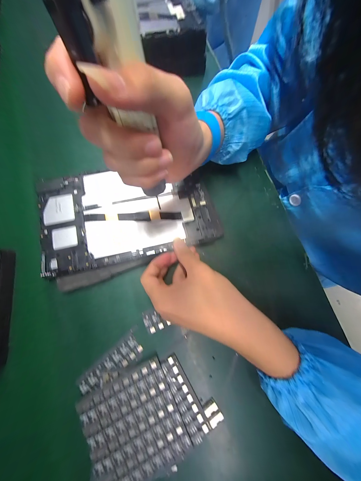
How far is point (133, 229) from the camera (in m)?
0.231
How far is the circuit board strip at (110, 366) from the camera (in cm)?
20.3
